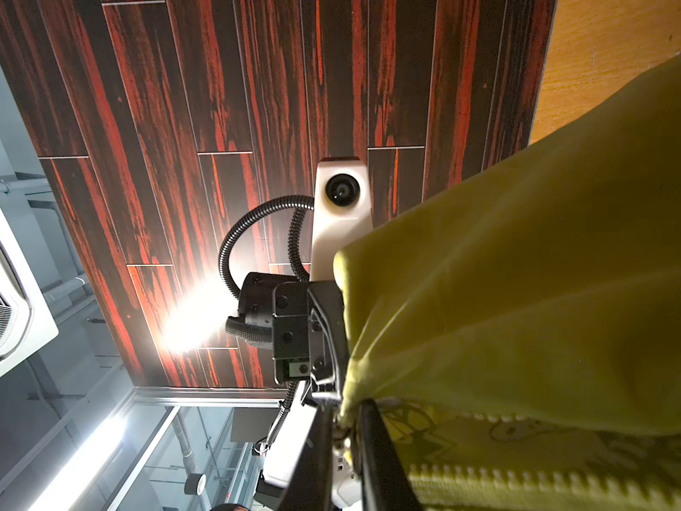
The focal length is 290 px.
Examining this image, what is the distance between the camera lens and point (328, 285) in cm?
18.5

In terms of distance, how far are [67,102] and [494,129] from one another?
2.666ft

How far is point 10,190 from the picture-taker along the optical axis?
1.75 metres

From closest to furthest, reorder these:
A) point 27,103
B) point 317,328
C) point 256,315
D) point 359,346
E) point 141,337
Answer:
point 359,346
point 317,328
point 256,315
point 27,103
point 141,337

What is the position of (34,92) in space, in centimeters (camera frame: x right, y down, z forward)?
(-57.7, -28.7, 54.0)

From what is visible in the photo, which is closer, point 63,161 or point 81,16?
point 81,16

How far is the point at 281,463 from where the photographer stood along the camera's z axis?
320 millimetres

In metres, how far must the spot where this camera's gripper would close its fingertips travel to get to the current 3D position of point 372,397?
0.01

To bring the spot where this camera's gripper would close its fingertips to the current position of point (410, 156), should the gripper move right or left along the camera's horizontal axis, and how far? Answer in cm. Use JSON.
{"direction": "right", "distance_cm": 13.8}

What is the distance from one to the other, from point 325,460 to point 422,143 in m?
0.56

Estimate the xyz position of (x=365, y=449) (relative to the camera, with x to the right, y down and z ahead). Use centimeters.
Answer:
(0.6, 4.4, 6.9)

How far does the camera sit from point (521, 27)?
1.547 ft

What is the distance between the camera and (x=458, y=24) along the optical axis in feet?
1.55

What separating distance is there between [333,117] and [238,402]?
0.73 meters

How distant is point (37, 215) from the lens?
6.392 feet

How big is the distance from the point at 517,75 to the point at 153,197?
743mm

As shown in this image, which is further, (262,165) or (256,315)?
(262,165)

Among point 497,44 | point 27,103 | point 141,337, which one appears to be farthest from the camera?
point 141,337

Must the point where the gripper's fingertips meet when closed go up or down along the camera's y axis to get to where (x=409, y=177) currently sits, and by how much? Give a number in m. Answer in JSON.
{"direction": "up", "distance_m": 0.197}

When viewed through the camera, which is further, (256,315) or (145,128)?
(145,128)

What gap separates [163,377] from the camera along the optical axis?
0.81 m

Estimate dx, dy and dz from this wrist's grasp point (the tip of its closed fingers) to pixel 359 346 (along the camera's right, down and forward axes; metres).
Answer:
(0.008, -0.015, 0.020)

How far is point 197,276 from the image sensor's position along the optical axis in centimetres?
67.9

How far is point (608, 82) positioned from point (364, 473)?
1.494 feet

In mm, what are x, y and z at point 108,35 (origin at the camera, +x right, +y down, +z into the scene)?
(-407, -362, 500)

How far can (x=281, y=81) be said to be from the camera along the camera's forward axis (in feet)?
1.69

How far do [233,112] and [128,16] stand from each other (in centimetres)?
21.4
